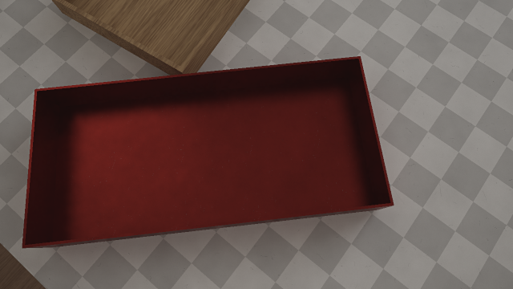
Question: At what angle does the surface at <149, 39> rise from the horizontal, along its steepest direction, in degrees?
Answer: around 0°

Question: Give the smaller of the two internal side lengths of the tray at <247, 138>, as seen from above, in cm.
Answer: around 14.4 cm

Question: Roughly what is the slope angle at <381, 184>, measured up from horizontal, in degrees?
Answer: around 90°

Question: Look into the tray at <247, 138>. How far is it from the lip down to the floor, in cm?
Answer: around 3.9 cm

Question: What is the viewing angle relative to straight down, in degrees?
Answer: around 16°

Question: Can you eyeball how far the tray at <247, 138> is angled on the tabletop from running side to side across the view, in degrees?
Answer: around 6°

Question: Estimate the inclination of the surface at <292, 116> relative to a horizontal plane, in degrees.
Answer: around 0°

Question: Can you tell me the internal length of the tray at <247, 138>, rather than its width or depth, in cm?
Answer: around 31.8 cm

